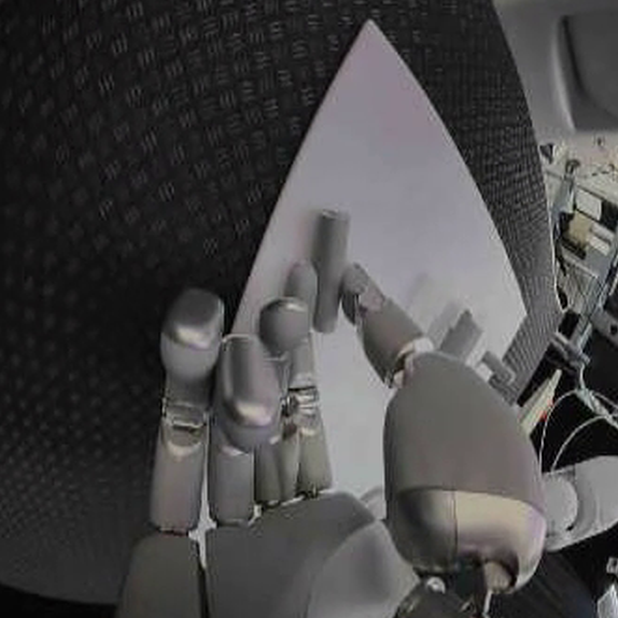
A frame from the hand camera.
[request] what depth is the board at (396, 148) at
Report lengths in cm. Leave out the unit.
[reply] 11.9
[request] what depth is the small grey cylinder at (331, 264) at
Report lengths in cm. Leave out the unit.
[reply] 12.1
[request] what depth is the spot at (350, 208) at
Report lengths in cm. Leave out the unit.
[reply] 12.3
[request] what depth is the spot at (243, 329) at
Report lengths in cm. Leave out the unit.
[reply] 12.4
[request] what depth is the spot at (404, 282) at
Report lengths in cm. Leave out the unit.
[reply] 15.8
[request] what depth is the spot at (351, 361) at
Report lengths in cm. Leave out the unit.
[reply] 16.7
